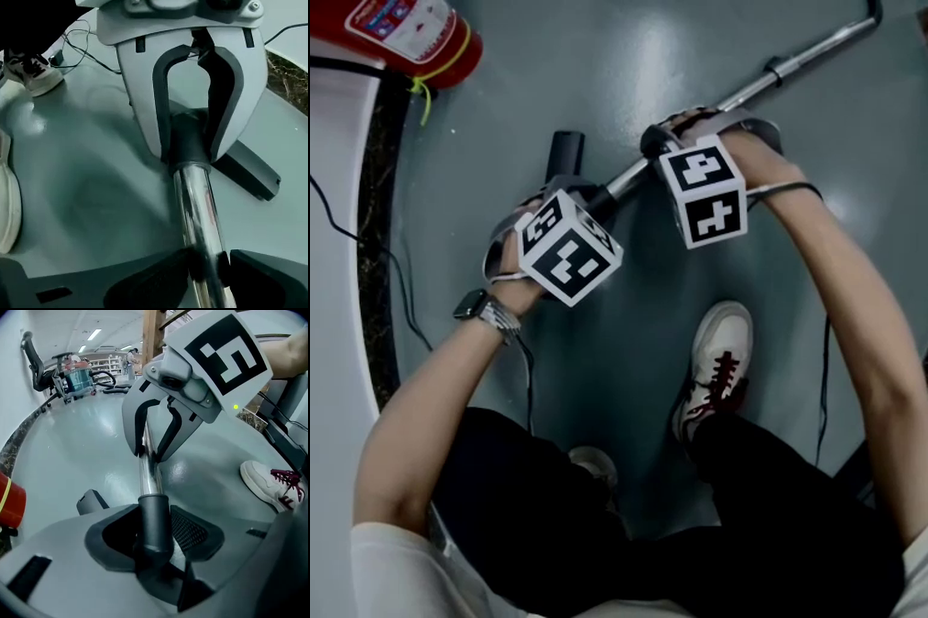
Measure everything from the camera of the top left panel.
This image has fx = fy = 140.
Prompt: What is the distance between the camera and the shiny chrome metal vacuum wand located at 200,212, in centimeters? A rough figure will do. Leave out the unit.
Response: 9

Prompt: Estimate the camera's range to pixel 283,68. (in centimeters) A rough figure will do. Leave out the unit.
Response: 24

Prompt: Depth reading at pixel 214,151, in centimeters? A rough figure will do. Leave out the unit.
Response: 11

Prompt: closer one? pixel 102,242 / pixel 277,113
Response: pixel 102,242

